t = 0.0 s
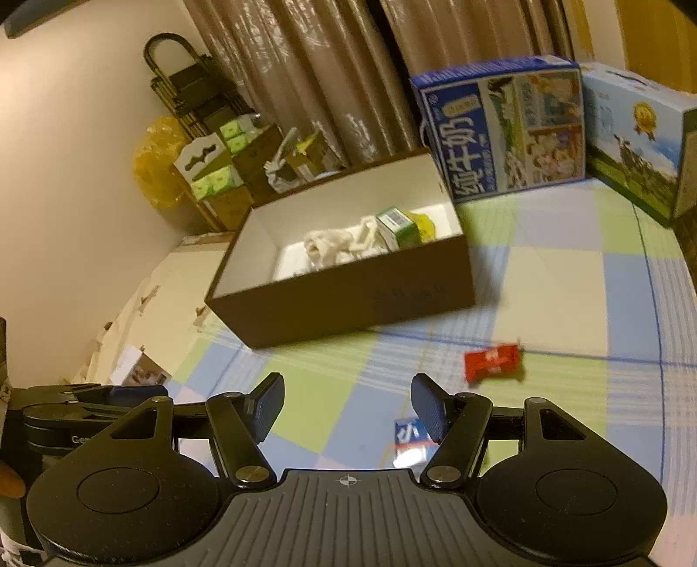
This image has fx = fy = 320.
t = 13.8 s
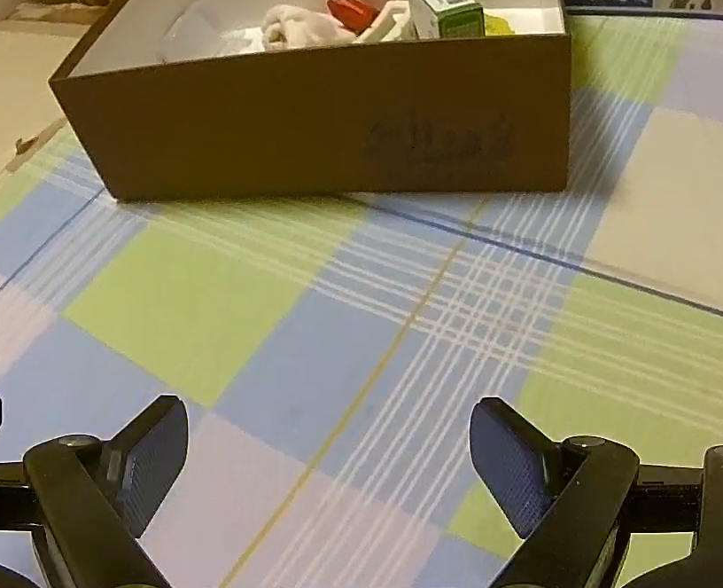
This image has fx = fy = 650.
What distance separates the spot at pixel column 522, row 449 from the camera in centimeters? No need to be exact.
About 10 centimetres
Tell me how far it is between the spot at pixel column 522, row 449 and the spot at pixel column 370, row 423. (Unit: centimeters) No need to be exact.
About 24 centimetres
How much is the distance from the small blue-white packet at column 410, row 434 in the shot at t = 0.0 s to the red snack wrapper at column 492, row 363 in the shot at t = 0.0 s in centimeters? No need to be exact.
About 11 centimetres
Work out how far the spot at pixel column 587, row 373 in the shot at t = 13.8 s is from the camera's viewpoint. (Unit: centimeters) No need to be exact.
About 34 centimetres
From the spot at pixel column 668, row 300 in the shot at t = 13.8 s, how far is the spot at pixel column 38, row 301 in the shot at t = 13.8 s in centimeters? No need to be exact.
About 42 centimetres
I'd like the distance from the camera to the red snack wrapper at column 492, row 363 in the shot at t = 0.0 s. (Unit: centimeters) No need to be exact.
About 31 centimetres
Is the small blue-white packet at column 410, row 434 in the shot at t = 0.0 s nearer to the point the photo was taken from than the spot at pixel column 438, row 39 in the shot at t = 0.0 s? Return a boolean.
True
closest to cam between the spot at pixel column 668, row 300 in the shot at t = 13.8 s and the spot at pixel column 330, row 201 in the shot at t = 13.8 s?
The spot at pixel column 668, row 300 in the shot at t = 13.8 s
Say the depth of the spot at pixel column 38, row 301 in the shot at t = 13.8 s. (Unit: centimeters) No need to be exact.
About 44 centimetres
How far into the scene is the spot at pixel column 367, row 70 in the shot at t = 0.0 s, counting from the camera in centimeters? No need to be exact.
About 129 centimetres
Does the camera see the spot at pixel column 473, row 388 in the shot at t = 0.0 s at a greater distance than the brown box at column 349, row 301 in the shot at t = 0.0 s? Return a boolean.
False
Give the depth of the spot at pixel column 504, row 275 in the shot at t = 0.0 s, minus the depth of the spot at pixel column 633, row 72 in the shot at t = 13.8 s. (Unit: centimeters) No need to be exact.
-8 centimetres
